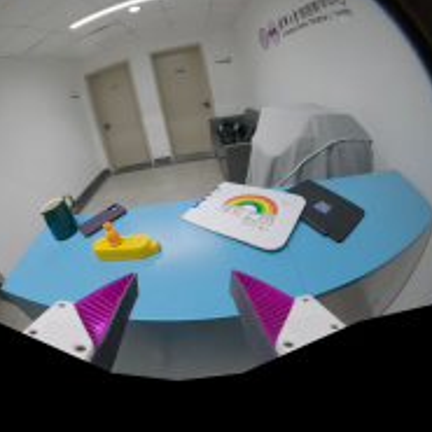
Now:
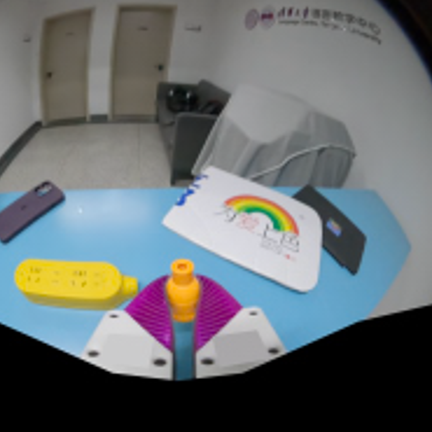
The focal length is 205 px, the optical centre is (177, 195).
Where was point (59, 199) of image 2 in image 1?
[123, 212]
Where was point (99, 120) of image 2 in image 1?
[163, 162]
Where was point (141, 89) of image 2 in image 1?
[195, 129]
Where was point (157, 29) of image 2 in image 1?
[193, 69]
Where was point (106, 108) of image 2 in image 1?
[168, 151]
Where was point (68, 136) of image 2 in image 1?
[137, 180]
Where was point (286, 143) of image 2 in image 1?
[294, 150]
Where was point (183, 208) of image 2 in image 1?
[197, 209]
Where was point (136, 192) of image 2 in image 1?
[170, 204]
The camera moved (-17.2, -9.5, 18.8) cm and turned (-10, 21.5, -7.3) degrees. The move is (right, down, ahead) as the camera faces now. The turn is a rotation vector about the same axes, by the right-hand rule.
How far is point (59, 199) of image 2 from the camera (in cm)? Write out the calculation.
Match in image 1: (123, 212)
Lens distortion: too large to triangulate
Depth ~ 34.1 cm
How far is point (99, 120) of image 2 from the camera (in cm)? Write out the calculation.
Match in image 1: (163, 162)
Lens distortion: too large to triangulate
Depth ~ 311.5 cm
